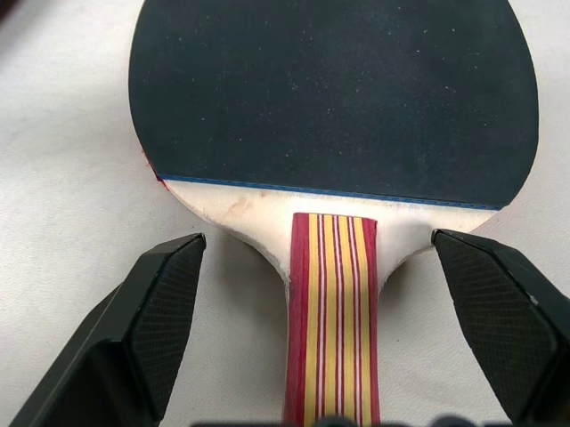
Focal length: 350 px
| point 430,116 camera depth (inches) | 5 |
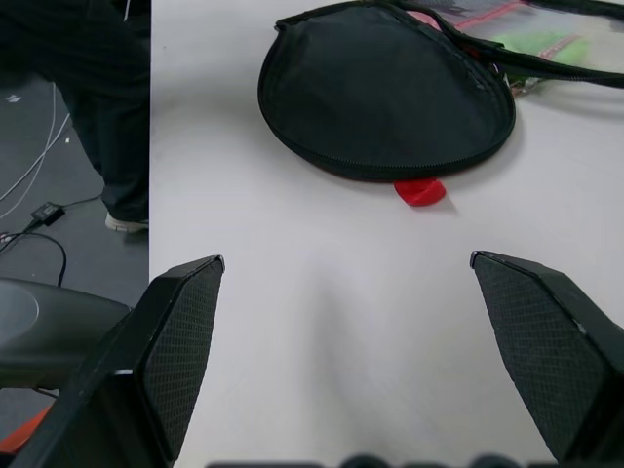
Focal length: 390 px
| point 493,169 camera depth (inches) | 9 |
